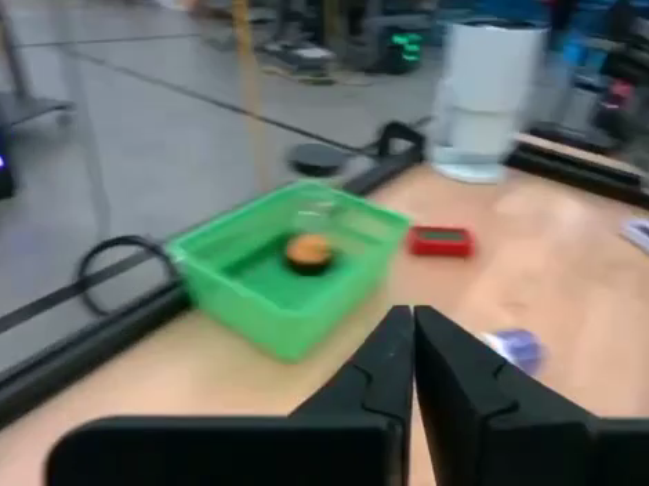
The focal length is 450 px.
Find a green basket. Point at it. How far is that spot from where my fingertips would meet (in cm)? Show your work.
Where the fingertips would meet: pixel (409, 319), depth ≈ 11.0 cm
Green basket: pixel (296, 321), depth ≈ 25.9 cm
Forward = object depth − fingertip depth = 25.9 − 11.0 = 14.9 cm
Right of the fingertips ≈ -5.2 cm
Down from the fingertips ≈ 2.7 cm
Total distance = √(forward² + right² + down²) = √(14.9² + (-5.2)² + 2.7²) = 16.0 cm
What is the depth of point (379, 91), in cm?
401.8
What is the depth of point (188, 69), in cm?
385.6
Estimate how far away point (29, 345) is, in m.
1.269
